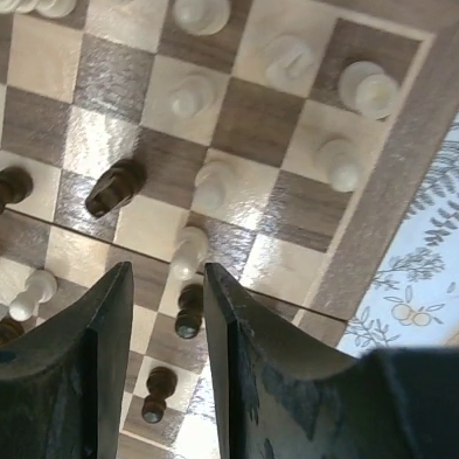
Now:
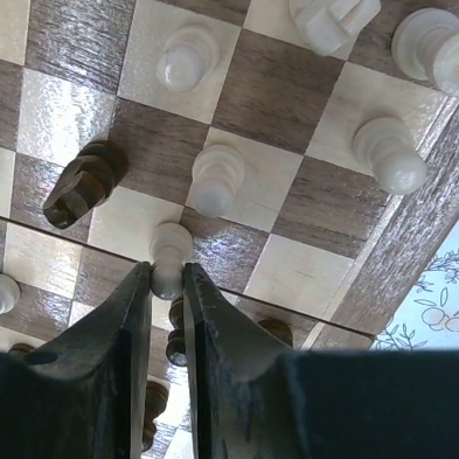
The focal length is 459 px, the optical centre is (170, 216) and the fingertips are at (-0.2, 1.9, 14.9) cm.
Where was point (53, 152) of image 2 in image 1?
[89, 168]
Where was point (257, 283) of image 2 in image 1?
[249, 275]
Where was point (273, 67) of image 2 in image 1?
[254, 103]
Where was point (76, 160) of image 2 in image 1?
[108, 171]
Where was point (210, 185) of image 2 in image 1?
[206, 188]
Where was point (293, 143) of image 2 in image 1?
[271, 160]
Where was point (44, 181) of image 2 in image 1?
[81, 192]
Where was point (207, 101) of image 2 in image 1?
[206, 128]
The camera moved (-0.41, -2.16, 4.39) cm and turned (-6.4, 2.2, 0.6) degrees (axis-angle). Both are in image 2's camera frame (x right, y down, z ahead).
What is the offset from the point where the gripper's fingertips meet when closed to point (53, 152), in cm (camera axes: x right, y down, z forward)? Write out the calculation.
In image 1: (89, 168)
Lens distortion: small
Corrected for the turn = (89, 168) rotated by (6.4, -2.2, -0.6) degrees = (68, 116)
Shift in y = 116 - 152 = -36 px
Pixels from centre = 116 - 216 = -100 px
Depth = (focal length * move down - pixels from centre * move ahead) / shift = (459 * (-2.16) - (-100) * 4.39) / (-36) = (-991.44 - (-439)) / (-36) = -552.44 / (-36) = 15.3 cm
Right of the camera = (x - centre x) * depth / focal length = (53 - 170) * 15.3 / 459 = -3.9 cm
Down from the camera = (y - centre y) * depth / focal length = (152 - 216) * 15.3 / 459 = -2.1 cm
From the fingertips = (right, down, depth) - fingertips = (-3.9, -2.1, 15.3) - (-0.2, 1.9, 14.9) = (-3.7, -4.0, 0.4) cm
Is that point where the fingertips would close? no
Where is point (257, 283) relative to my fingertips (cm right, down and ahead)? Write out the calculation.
In image 1: (249, 275)
Lens distortion: small
Corrected for the turn = (249, 275) rotated by (6.4, -2.2, -0.6) degrees = (231, 222)
Shift in y = 222 - 283 = -61 px
Pixels from centre = 222 - 216 = 6 px
Depth = (focal length * move down - pixels from centre * move ahead) / shift = (459 * (-2.16) - 6 * 4.39) / (-61) = (-991.44 - 26.34) / (-61) = -1017.78 / (-61) = 16.7 cm
Right of the camera = (x - centre x) * depth / focal length = (257 - 170) * 16.7 / 459 = 3.2 cm
Down from the camera = (y - centre y) * depth / focal length = (283 - 216) * 16.7 / 459 = 2.4 cm
From the fingertips = (right, down, depth) - fingertips = (3.2, 2.4, 16.7) - (-0.2, 1.9, 14.9) = (3.4, 0.5, 1.8) cm
Is that point where the fingertips would close? maybe
